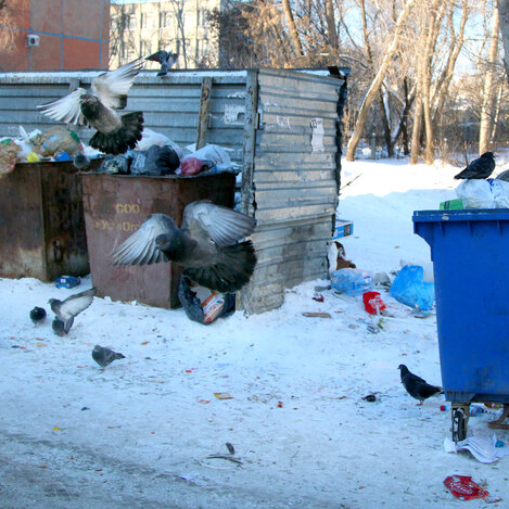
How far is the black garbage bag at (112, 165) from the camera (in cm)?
641.8
